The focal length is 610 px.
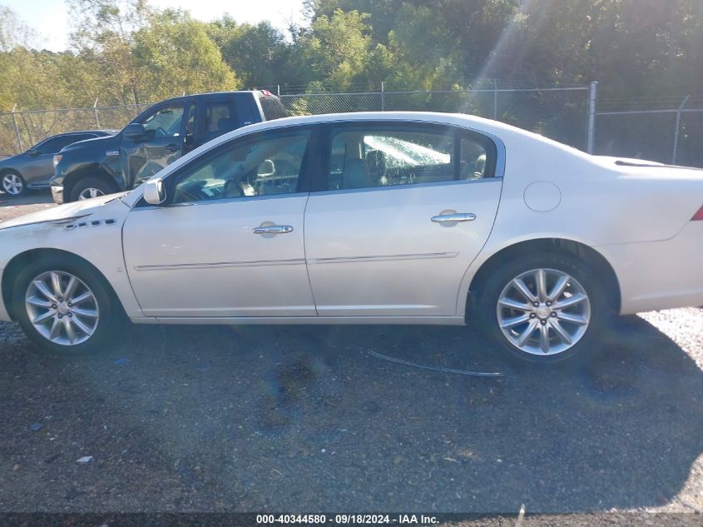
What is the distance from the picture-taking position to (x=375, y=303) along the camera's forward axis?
13.4 ft

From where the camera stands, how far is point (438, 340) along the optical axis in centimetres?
453

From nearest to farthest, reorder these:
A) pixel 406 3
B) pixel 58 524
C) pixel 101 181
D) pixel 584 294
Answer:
pixel 58 524 → pixel 584 294 → pixel 101 181 → pixel 406 3

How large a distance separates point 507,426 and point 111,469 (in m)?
2.09

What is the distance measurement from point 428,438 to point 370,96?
42.8 feet

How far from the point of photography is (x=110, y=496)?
2.90m

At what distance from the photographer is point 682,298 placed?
3.81 m

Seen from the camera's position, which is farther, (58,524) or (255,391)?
(255,391)

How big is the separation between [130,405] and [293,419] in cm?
104

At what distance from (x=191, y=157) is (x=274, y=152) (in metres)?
0.58

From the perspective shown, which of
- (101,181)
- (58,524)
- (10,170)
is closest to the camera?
(58,524)

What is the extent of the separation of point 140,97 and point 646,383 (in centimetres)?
2064

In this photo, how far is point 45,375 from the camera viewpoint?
13.8 ft

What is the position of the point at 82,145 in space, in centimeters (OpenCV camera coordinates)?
(-419, -184, 958)

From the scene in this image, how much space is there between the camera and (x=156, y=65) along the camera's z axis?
799 inches

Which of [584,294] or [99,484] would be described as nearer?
[99,484]

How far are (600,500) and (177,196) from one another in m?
3.16

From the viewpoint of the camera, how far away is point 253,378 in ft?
13.3

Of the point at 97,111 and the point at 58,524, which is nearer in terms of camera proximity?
the point at 58,524

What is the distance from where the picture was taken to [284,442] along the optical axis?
10.8 feet

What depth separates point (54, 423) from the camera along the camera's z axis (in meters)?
3.58

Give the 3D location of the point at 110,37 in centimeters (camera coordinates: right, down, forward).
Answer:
(-819, -768, 2086)

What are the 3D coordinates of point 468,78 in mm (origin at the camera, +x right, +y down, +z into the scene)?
(4175, -6574, 21875)
